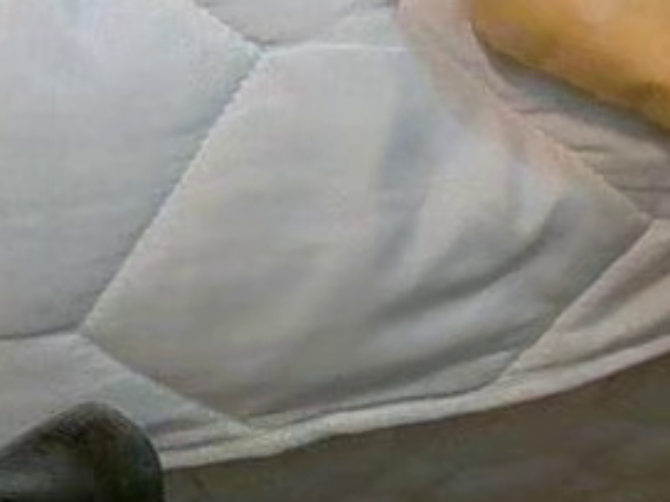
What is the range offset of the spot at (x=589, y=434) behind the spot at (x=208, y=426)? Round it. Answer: approx. 6 centimeters
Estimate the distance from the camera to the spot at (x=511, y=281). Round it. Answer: approx. 27 centimeters
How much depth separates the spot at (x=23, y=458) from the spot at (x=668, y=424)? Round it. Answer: approx. 26 centimeters
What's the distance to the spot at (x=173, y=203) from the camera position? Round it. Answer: approx. 26 centimeters
